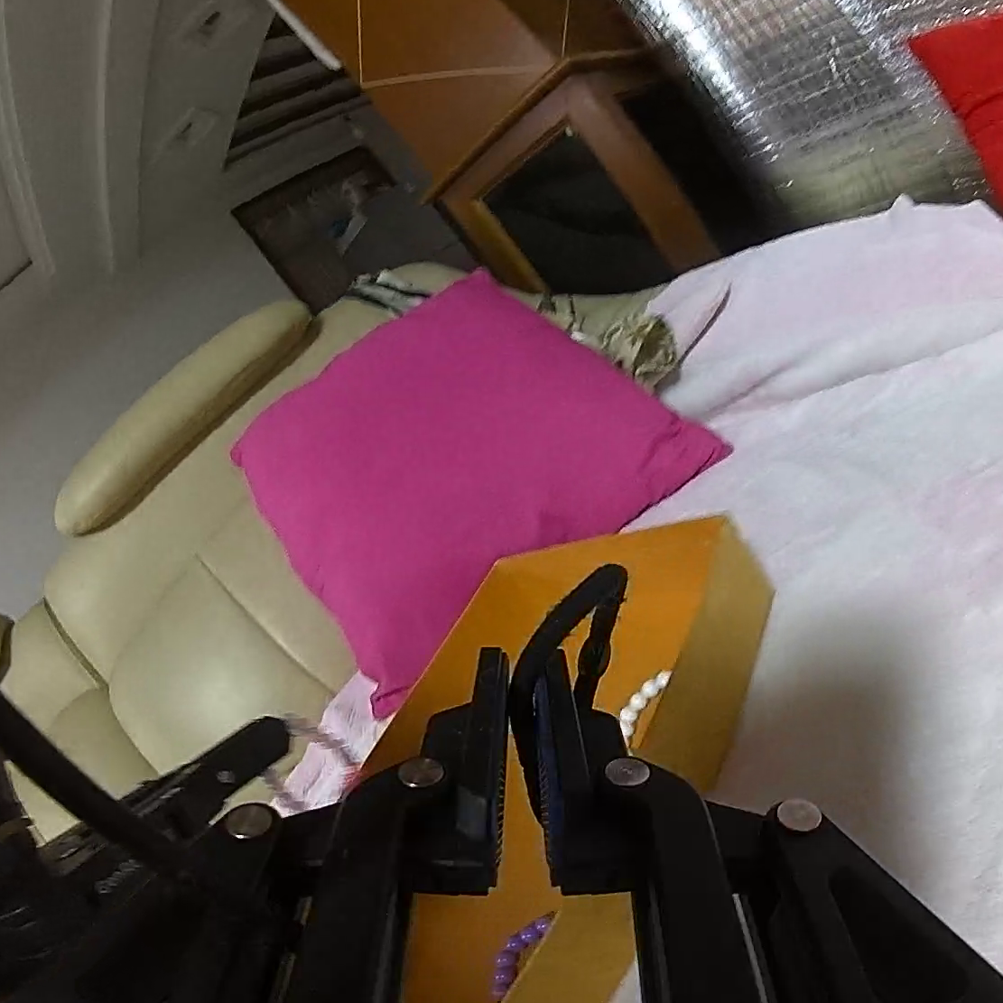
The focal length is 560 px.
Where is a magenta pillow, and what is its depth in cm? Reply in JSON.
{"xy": [467, 433], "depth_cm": 48.8}
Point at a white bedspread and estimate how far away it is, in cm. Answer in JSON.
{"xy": [973, 478], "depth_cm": 24.0}
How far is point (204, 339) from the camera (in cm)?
360.7
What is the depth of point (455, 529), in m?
0.458
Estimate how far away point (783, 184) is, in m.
0.761
